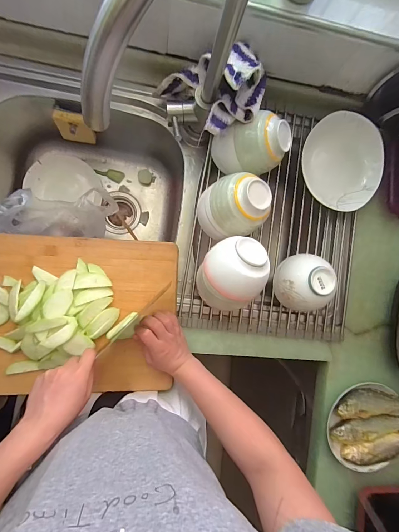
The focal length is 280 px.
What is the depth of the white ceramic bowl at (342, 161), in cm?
56.5
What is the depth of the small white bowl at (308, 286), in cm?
53.8
